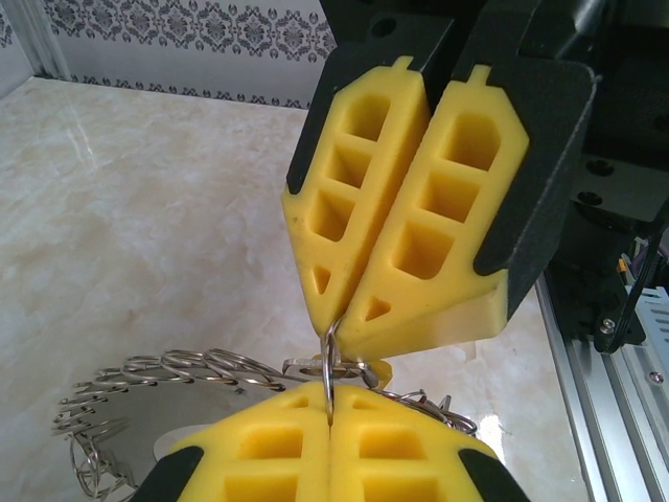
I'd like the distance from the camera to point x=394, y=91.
3.5in

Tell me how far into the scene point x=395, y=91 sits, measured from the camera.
3.5in

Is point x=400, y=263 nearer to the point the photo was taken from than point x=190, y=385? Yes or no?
yes

